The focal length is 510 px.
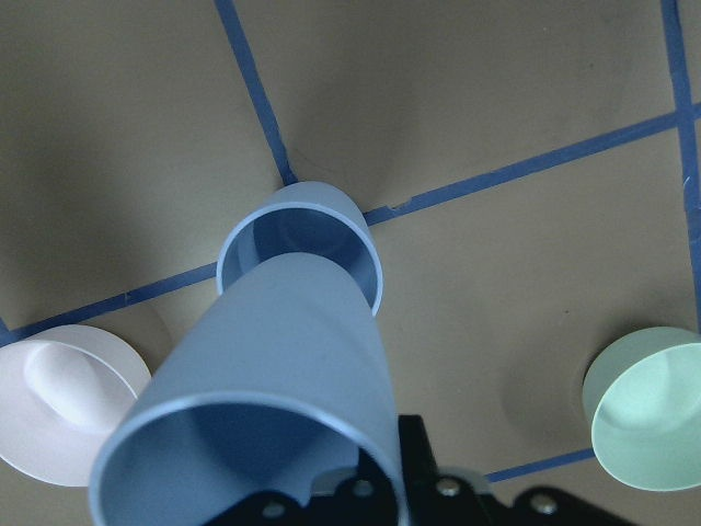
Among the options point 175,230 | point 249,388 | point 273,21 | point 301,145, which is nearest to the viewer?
point 249,388

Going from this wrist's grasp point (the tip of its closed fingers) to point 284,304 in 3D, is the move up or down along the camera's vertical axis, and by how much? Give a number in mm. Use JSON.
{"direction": "up", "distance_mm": 45}

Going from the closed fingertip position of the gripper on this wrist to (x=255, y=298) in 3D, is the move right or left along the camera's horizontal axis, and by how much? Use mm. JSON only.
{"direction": "left", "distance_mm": 43}

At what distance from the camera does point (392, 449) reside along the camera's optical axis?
0.13m

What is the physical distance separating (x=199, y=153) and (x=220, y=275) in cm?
11.8

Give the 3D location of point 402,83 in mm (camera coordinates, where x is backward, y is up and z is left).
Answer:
(-305, 107, -30)

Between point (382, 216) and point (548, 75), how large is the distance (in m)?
0.13

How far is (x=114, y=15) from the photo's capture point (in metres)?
0.29

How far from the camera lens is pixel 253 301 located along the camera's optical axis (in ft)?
0.53

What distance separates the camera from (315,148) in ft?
1.05

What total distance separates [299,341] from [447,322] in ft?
0.78

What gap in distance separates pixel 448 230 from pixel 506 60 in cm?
10.8

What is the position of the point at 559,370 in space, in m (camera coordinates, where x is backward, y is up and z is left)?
(-0.375, -0.079, -0.152)

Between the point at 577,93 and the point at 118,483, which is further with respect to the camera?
the point at 577,93

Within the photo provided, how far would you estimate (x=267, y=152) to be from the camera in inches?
12.60

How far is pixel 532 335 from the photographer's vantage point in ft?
1.20

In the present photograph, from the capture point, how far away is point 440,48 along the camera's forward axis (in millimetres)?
298

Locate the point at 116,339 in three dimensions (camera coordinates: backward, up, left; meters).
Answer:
(-0.355, -0.053, 0.165)

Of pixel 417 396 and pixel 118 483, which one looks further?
pixel 417 396

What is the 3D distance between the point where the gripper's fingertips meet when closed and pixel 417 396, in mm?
231

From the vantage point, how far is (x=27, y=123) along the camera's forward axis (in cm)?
31.5

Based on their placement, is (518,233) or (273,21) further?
(518,233)

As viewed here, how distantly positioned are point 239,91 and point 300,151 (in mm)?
51

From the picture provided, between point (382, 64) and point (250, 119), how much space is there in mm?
87

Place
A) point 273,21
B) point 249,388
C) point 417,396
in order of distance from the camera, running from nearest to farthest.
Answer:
point 249,388, point 273,21, point 417,396

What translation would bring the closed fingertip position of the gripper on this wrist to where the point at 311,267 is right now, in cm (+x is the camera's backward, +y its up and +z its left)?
(-3.7, 5.6, 2.8)

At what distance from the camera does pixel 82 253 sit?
0.34 metres
